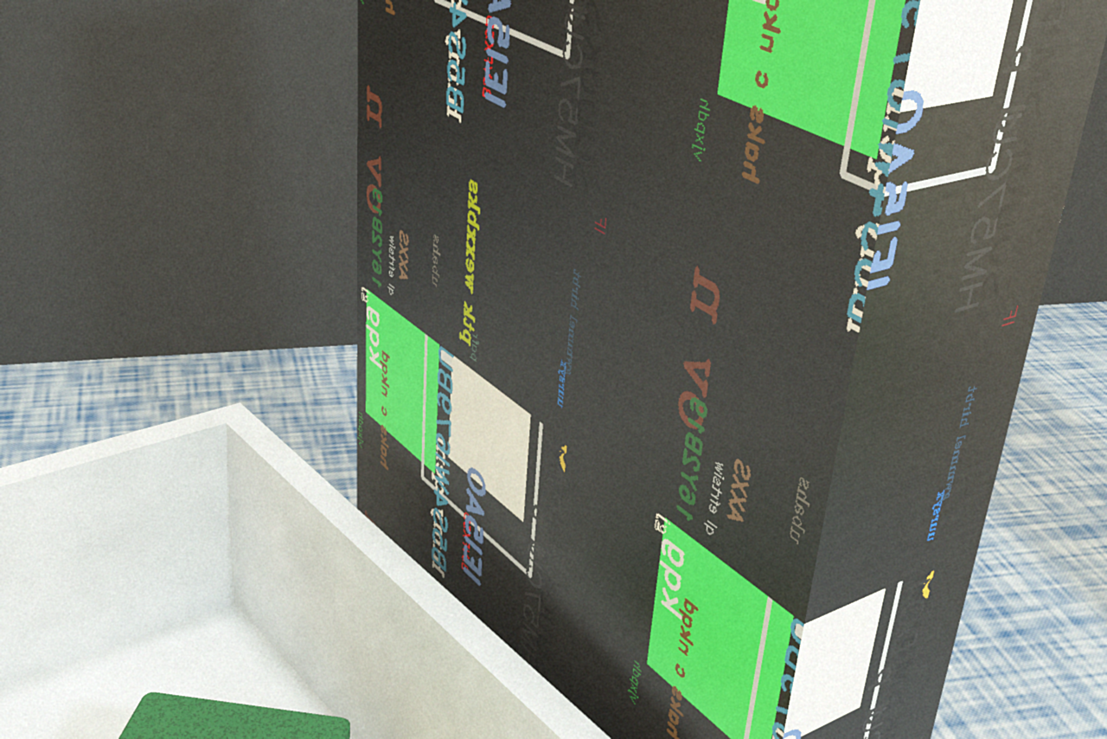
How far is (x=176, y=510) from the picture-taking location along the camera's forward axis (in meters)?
0.453

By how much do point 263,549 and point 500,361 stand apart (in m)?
0.140

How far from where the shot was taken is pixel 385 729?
0.410m

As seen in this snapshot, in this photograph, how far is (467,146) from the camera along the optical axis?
1.133 ft

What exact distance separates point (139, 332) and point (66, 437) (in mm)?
77

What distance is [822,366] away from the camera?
0.851ft

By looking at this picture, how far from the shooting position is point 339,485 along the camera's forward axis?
0.561 metres

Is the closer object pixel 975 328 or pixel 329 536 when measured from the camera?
pixel 975 328

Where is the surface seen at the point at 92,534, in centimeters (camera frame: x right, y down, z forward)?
(-14.5, 5.2, 43.7)

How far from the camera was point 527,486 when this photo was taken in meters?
0.358

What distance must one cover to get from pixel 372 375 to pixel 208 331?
10.04 inches

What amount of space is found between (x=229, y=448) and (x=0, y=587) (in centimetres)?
8.1

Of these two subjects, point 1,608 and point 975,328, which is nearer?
point 975,328

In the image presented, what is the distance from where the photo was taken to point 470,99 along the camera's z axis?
1.113ft

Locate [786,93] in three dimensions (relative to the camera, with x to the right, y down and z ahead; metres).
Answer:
(0.042, -0.050, 0.252)

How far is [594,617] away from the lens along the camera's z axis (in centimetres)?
34.5

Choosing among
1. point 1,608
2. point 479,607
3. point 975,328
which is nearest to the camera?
point 975,328

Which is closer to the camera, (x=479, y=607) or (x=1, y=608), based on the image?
(x=479, y=607)

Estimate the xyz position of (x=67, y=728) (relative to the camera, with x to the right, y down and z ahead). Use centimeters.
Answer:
(-14.8, 10.9, 42.5)

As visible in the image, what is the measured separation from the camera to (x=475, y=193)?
13.67 inches

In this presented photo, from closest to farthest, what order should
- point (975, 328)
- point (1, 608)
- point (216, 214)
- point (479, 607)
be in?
1. point (975, 328)
2. point (479, 607)
3. point (1, 608)
4. point (216, 214)

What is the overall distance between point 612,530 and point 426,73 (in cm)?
12.5

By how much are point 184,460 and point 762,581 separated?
0.747 feet
